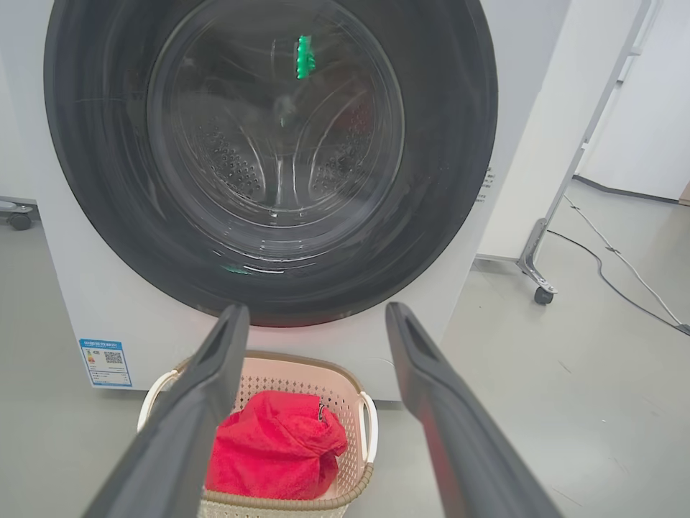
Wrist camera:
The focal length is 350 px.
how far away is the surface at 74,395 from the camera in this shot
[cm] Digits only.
50.9
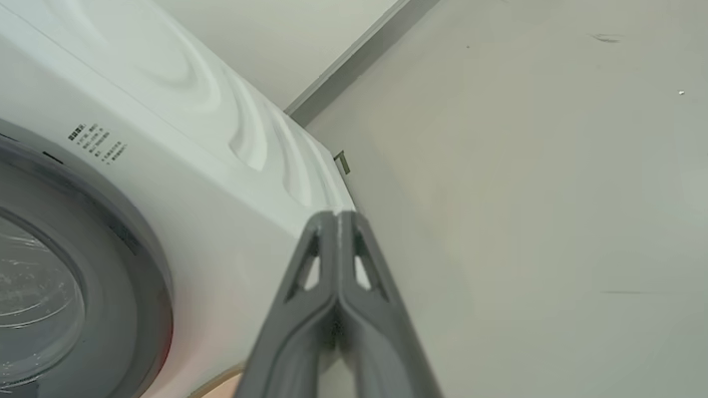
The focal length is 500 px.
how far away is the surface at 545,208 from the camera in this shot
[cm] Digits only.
53.9
